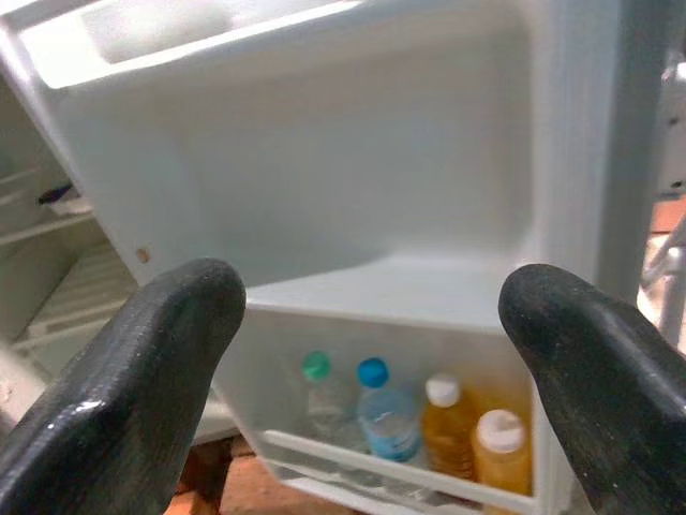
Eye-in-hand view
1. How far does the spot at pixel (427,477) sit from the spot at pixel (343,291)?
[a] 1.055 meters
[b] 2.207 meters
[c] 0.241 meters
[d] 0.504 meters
[c]
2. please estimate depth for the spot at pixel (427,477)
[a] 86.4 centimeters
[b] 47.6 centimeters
[b]
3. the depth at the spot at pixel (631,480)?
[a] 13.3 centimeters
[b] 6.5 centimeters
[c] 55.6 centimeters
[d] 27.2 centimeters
[b]
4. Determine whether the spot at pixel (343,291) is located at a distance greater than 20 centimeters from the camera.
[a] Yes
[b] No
[a]
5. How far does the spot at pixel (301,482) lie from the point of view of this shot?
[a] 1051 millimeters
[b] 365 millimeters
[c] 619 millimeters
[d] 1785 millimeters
[c]
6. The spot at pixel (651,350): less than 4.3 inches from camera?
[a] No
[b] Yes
[b]
